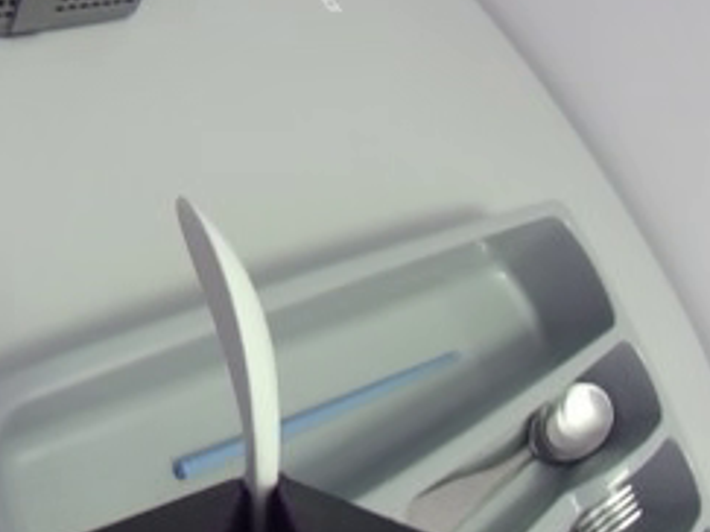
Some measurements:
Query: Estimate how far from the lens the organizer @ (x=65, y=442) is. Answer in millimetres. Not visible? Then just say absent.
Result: 210
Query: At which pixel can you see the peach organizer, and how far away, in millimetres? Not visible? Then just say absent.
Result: absent
